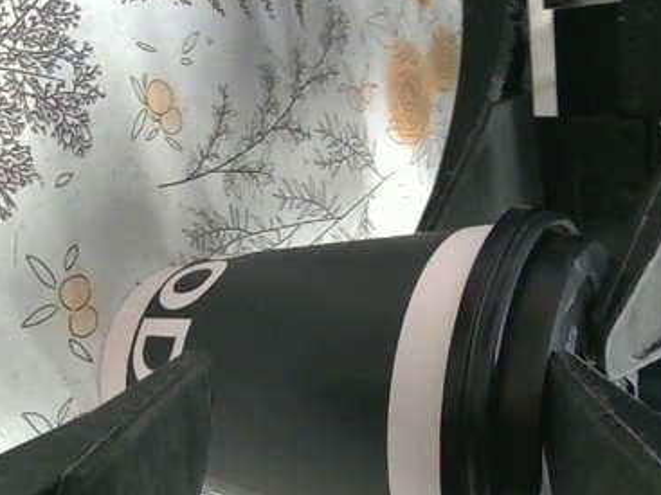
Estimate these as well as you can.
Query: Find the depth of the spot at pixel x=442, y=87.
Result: It's 37.7 cm away.
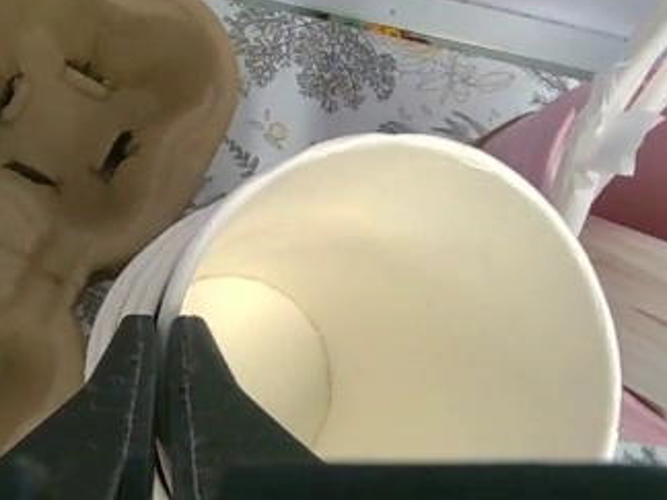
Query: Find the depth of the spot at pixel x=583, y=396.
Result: It's 18.3 cm away.
